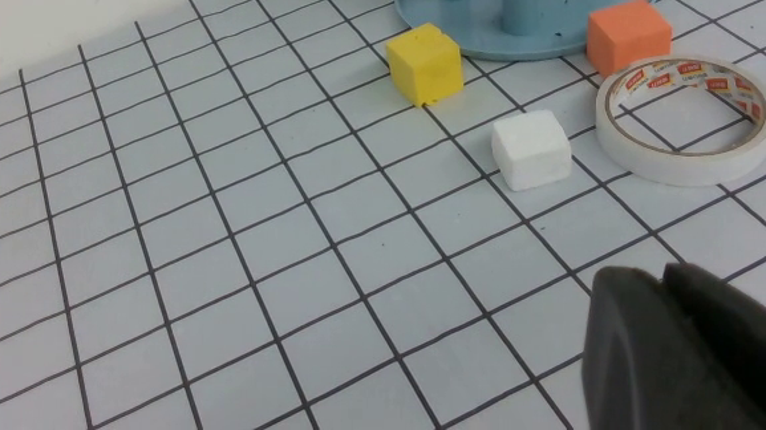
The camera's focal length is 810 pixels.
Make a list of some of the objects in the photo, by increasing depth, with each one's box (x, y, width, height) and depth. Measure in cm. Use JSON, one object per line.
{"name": "white cube", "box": [493, 110, 79, 81], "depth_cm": 43.2}
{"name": "white tape roll", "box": [596, 56, 170, 131], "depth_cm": 46.9}
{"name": "yellow cube", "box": [386, 24, 77, 83], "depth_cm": 49.4}

